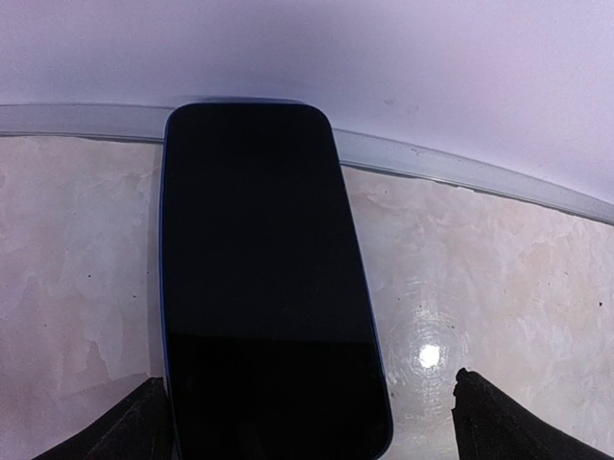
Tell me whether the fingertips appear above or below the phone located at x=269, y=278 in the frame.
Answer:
below
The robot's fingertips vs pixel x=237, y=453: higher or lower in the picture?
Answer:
higher
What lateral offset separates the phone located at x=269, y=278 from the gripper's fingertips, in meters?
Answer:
left 0.014
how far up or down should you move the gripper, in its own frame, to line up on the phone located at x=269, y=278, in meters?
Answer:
up 0.024
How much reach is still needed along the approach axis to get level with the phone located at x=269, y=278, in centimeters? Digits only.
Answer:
3.1
